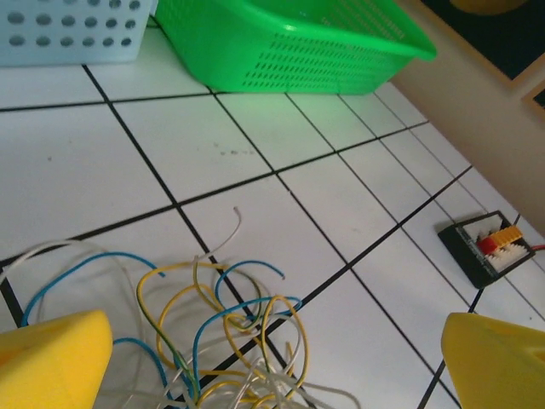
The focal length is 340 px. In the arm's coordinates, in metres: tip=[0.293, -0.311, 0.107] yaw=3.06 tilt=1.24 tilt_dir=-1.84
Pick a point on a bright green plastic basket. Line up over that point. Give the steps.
Bright green plastic basket: at (256, 46)
Where the gripper would land: (176, 401)
Offset right in the image ≈ 0.000 m
Offset up in the image ≈ 0.244 m
Image right, in the arm's axes = (cos(yaw), sin(yaw)) = (cos(3.06), sin(3.06)) = (-0.997, 0.082)
Image up, in the arm's axes = (-sin(yaw), cos(yaw)) = (-0.082, -0.997)
Move = offset right × image right + offset up × image up = 0.000 × (-0.997, 0.082) + 0.244 × (-0.082, -0.997) = (-0.020, -0.243) m
New position = tip + move = (0.293, -0.311) + (-0.020, -0.243) = (0.273, -0.554) m
Distance to move = √((-0.020)² + (-0.243)²) = 0.244 m
Lined up to begin with (within 0.02 m)? 0.244 ≥ 0.02, so no
